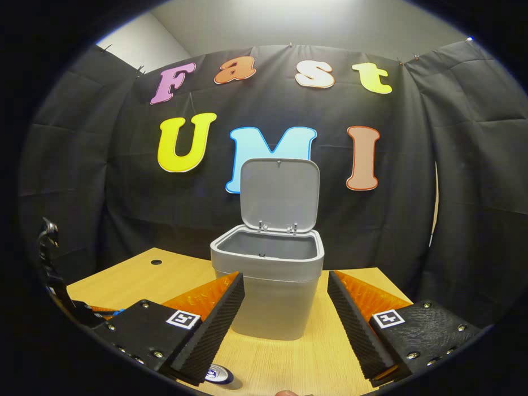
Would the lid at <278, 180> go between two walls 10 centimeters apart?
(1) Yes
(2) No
(2) No

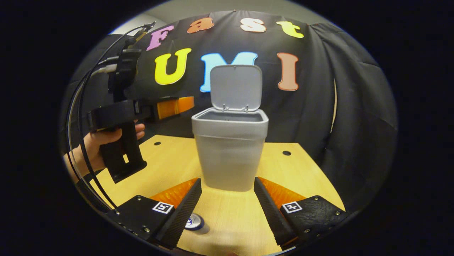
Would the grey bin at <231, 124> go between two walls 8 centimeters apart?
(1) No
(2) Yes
(1) No

